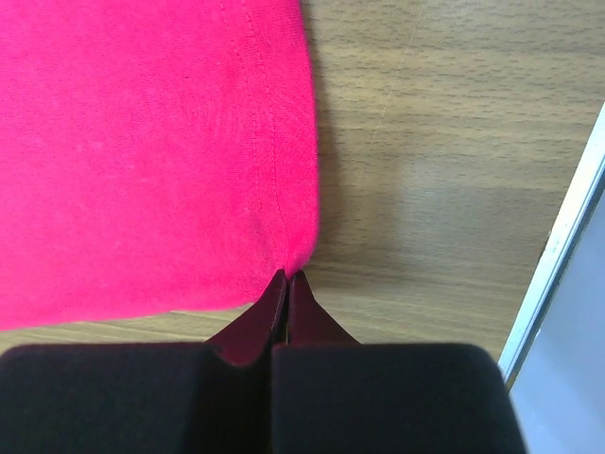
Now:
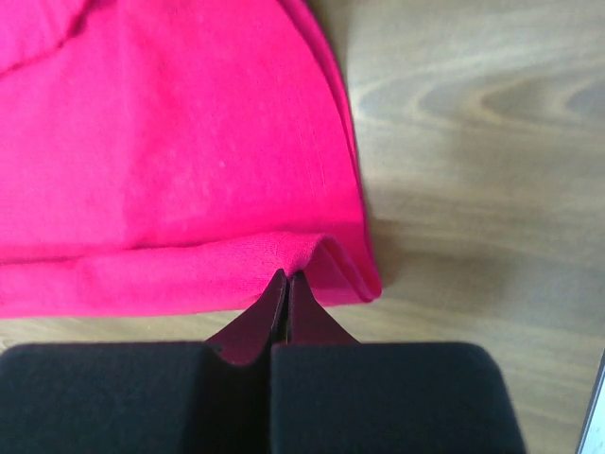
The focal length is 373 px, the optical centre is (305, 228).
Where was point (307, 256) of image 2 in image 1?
moved
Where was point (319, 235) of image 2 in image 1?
moved
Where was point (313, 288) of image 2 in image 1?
moved
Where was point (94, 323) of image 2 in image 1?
out of view
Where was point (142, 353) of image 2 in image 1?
on the gripper
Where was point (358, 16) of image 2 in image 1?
out of view
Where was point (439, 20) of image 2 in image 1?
out of view
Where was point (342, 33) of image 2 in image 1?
out of view
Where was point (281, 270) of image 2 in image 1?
on the gripper
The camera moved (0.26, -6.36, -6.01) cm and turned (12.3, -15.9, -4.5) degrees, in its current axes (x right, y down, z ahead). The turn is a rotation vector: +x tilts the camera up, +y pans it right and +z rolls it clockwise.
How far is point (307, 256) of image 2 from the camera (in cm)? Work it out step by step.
Match in image 1: it moved, so can't triangulate
Depth by eye ≈ 14.7 cm
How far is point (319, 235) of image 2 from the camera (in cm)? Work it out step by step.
Match in image 1: it moved, so can't triangulate
Depth by eye ≈ 15.5 cm
